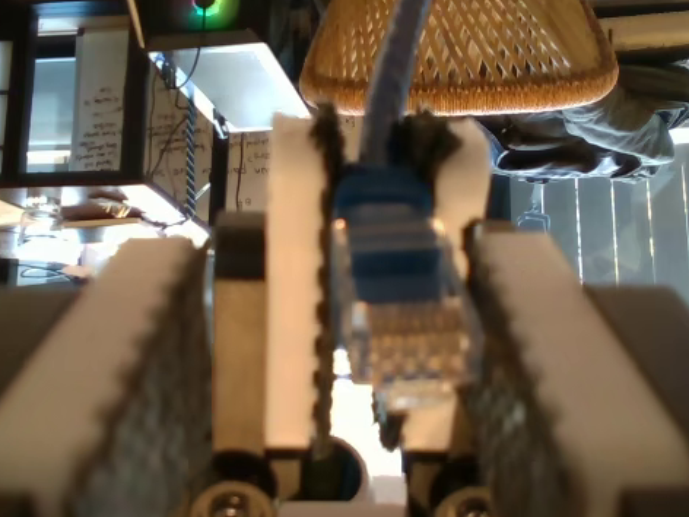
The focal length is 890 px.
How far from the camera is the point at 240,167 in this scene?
7.843ft

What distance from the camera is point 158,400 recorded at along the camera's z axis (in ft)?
0.242

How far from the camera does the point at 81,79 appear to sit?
2.458 meters

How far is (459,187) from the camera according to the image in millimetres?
98

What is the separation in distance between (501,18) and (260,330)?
1.386 metres

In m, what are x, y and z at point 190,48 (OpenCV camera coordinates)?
(-0.284, -0.387, 1.646)

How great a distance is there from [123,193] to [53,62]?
1030 mm

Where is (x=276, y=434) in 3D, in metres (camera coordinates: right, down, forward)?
(-0.008, 0.020, 0.099)

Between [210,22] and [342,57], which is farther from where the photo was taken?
[210,22]

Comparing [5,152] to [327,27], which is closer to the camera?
[327,27]

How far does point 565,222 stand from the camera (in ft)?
10.248

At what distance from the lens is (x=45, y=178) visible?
5.573ft

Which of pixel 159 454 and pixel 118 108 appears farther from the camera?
pixel 118 108

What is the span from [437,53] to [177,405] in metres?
1.344

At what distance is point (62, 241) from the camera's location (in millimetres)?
2021

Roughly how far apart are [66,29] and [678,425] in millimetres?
2683

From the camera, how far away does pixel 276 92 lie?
73.41 inches
